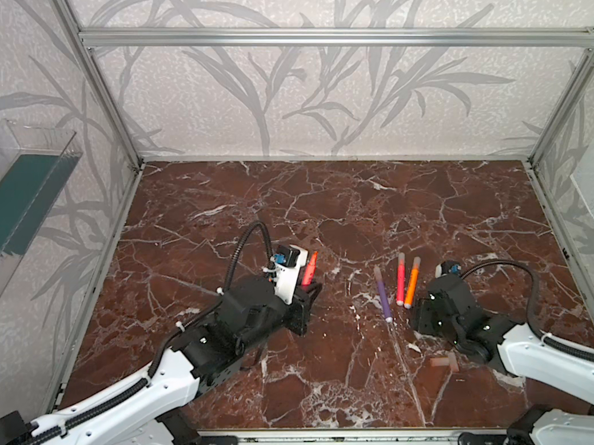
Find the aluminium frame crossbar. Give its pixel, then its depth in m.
(315, 37), 0.971 m
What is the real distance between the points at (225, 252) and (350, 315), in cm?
34.2
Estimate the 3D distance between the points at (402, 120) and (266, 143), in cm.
39.6
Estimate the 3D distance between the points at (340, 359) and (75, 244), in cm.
67.0
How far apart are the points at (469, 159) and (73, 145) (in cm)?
101.5
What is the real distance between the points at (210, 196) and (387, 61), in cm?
58.6
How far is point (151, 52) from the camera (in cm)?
101.3
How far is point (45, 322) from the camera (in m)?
0.88
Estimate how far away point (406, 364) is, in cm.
86.3
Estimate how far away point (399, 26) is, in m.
0.97
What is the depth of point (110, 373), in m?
0.85
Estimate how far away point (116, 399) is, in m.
0.48
